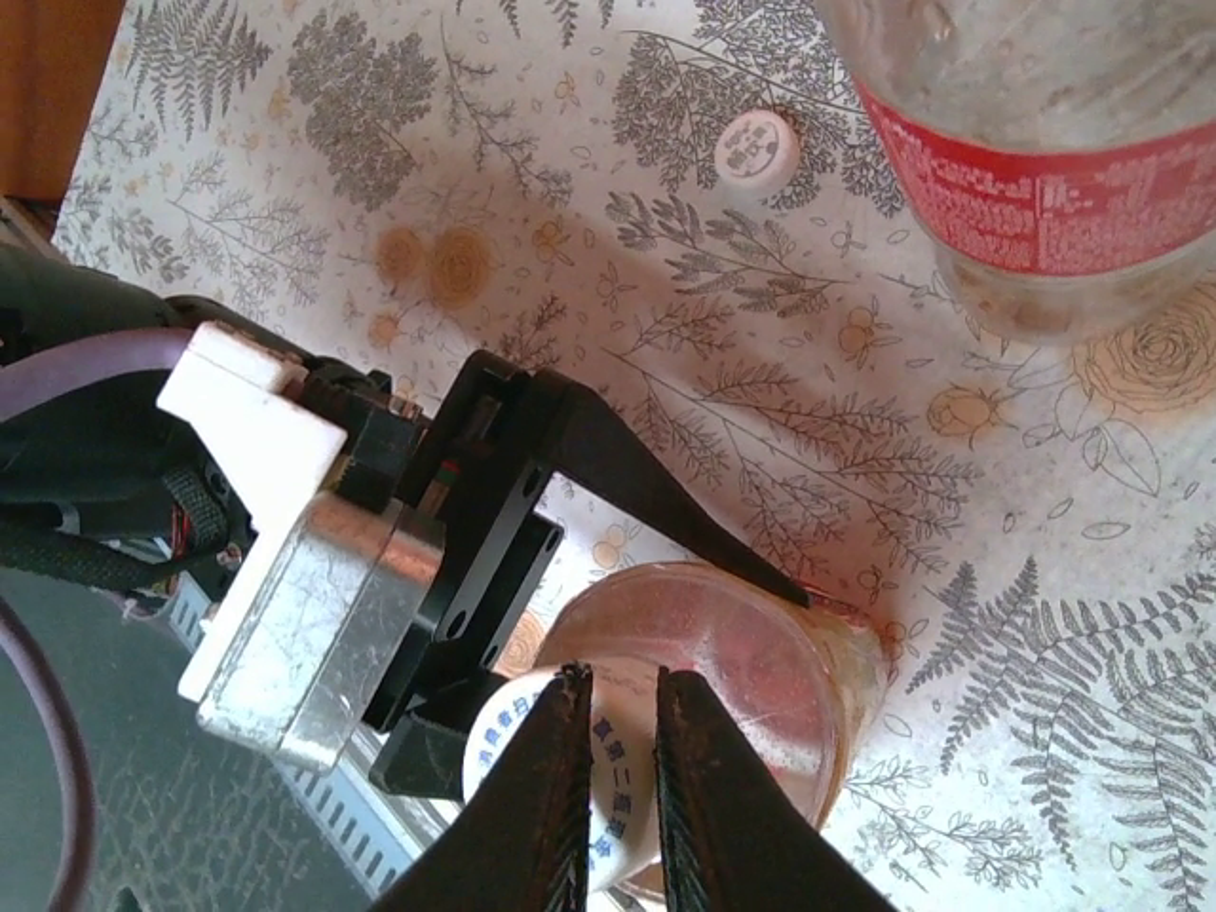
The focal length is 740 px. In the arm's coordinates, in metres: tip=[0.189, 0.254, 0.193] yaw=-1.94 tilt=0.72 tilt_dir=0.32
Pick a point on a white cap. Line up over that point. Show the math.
White cap: pixel (757, 152)
Spot straight below the gripper: (626, 710)
Error right in the picture ≈ -0.033 m (as if seen from straight overhead; perspective puts the point's pixel right of the landing spot)
Error up in the picture ≈ 0.155 m
Picture right, in the arm's axes = (cos(yaw), sin(yaw)) = (cos(-1.94), sin(-1.94)) = (-0.361, -0.933)
Picture up, in the arm's axes = (-sin(yaw), cos(yaw)) = (0.933, -0.361)
Move = error right × picture right + error up × picture up = -0.033 × (-0.361, -0.933) + 0.155 × (0.933, -0.361) = (0.157, -0.025) m
Target = tip + move = (0.189, 0.254) + (0.157, -0.025) = (0.346, 0.229) m
Distance to move = √(0.157² + (-0.025)²) = 0.159 m
Lined up before the move (within 0.02 m)? 0.159 ≥ 0.02, so no
